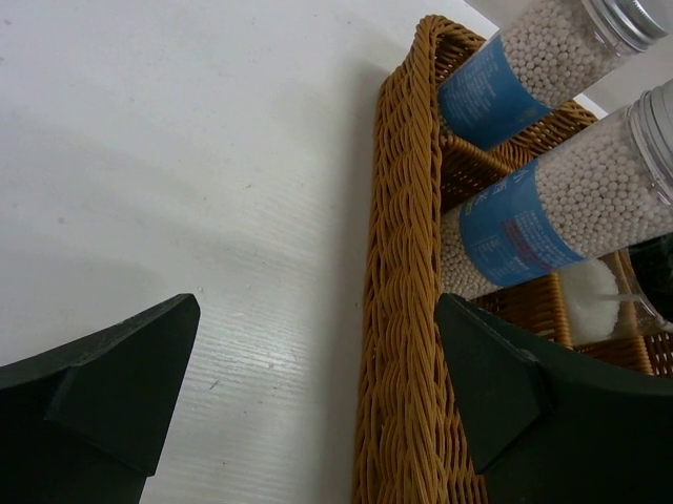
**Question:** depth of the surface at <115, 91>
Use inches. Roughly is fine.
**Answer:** about 8 inches

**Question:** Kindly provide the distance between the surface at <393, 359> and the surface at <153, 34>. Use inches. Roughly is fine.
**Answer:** about 9 inches

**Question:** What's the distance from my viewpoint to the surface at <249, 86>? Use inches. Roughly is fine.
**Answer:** about 10 inches

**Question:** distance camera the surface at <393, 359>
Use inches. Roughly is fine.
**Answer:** about 8 inches

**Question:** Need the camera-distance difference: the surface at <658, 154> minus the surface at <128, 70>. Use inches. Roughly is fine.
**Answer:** about -3 inches

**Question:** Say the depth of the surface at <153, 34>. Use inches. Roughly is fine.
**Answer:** about 9 inches

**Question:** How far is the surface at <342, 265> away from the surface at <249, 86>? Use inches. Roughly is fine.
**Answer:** about 5 inches

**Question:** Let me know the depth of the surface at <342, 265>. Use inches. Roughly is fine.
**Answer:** about 10 inches

